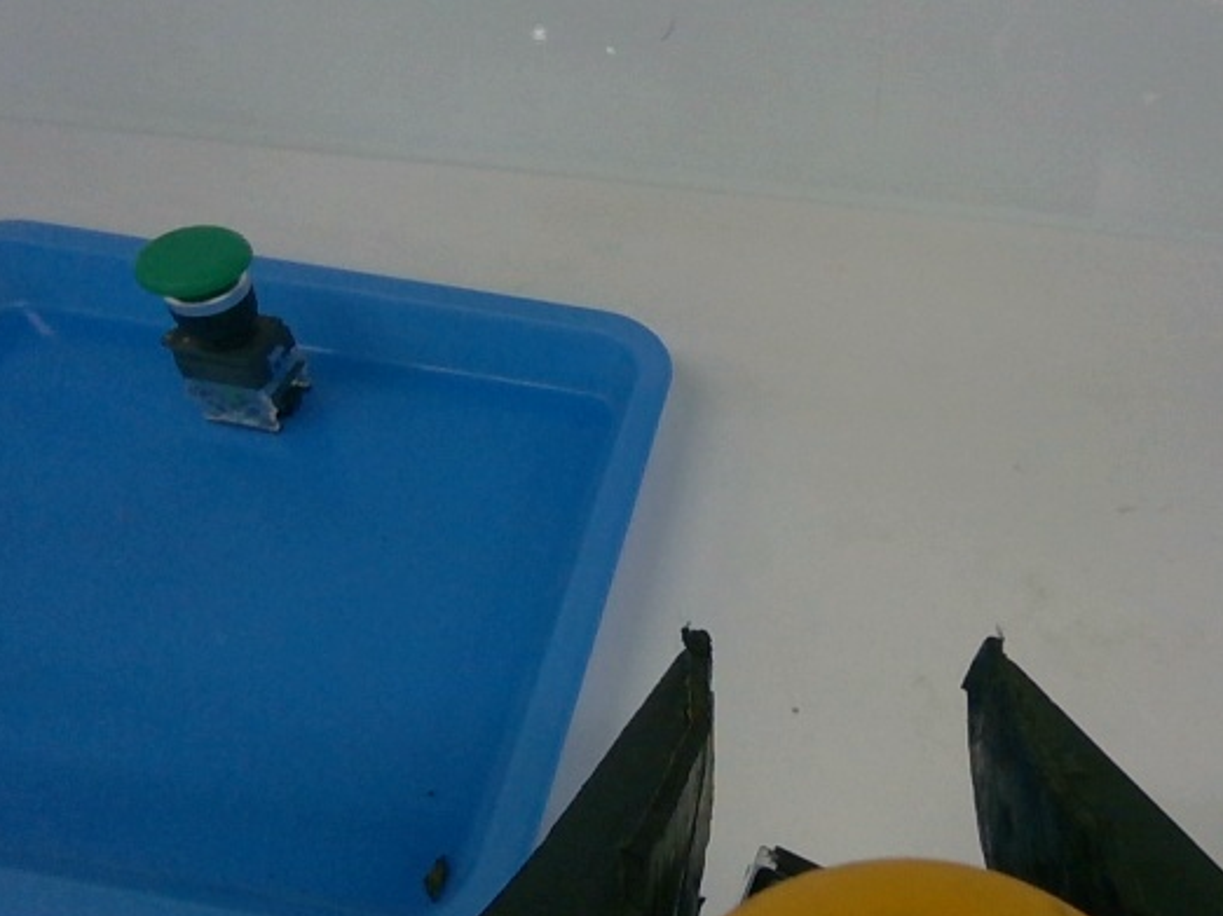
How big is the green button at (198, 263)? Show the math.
Physical size ≈ 3.7 cm
Endpoints: (137, 263), (249, 263)
Size in the image = 249 - 137 = 112 px
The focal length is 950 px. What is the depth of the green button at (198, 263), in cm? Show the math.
Depth = focal length × physical size / size in the image = 950 × 3.7 / 112 = 31.4 cm
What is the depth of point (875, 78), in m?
0.50
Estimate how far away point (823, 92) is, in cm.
50.1
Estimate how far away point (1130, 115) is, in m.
0.50
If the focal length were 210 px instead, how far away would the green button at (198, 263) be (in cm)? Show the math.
Depth = focal length × physical size / size in the image = 210 × 3.7 / 112 = 6.9 cm
